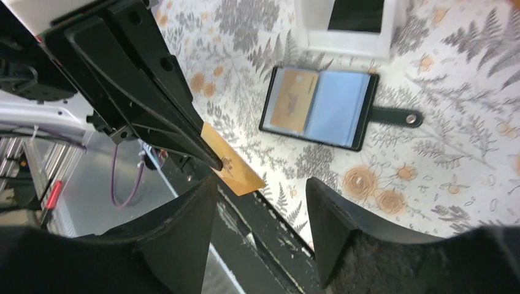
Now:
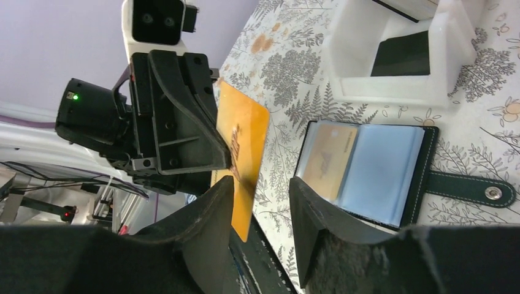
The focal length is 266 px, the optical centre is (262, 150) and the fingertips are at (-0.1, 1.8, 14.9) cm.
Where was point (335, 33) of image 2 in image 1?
out of view
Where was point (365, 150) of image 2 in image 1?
[325, 92]
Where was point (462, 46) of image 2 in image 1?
[401, 13]
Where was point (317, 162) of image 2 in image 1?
[285, 102]
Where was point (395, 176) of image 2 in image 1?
[349, 111]
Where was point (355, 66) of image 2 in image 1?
[317, 19]
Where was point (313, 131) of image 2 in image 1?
[279, 77]
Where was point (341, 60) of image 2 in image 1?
[307, 14]
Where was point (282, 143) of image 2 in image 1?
[246, 87]
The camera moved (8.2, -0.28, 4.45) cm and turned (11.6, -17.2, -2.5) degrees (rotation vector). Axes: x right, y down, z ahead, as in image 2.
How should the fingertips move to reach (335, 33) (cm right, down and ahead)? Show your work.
Match in image 1: out of view, so can't triangulate
Depth by eye ~ 28.1 cm
Right of the camera = (x - centre x) * depth / focal length = (335 - 262) * 28.1 / 266 = 7.7 cm
Down from the camera = (y - centre y) * depth / focal length = (33 - 150) * 28.1 / 266 = -12.4 cm
Offset = (right, down, depth) - fingertips = (7.7, -12.4, 28.1) - (-0.1, 1.8, 14.9) = (7.8, -14.2, 13.2) cm
Between the fingers? no
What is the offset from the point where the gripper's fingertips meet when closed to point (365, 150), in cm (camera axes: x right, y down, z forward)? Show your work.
Match in image 1: (325, 92)
Lens distortion: small
Without the rotation = (325, 92) rotated by (-11.6, 17.2, 2.5) degrees = (418, 148)
Parallax in x = 418 - 365 = 53 px
Pixels from centre = 418 - 262 = 156 px
Depth = (focal length * move right - pixels from centre * move ahead) / parallax = (266 * 8.2 - 156 * 4.45) / 53 = (2181.2 - 694.2) / 53 = 1487 / 53 = 28.1 cm
Right of the camera ~ 11.0 cm
Down from the camera ~ 0.1 cm
Offset = (right, down, depth) - fingertips = (11.0, 0.1, 28.1) - (-0.1, 1.8, 14.9) = (11.1, -1.7, 13.2) cm
Between the fingers? no
